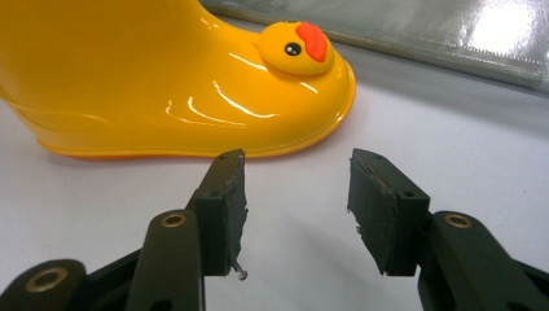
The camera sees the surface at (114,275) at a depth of 6.1 cm.
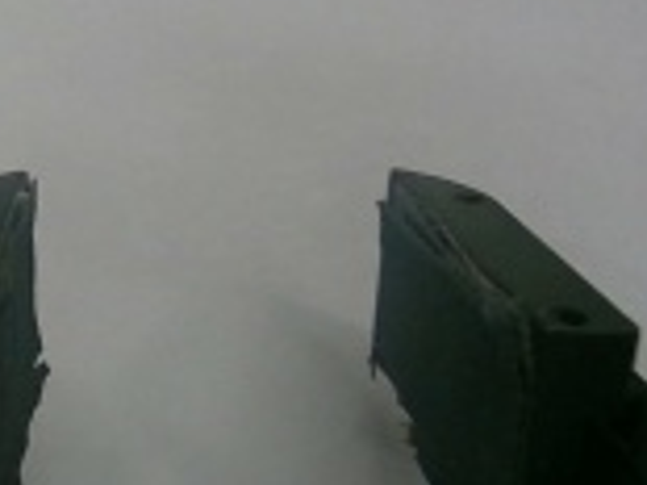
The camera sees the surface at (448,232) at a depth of 8.5 cm.
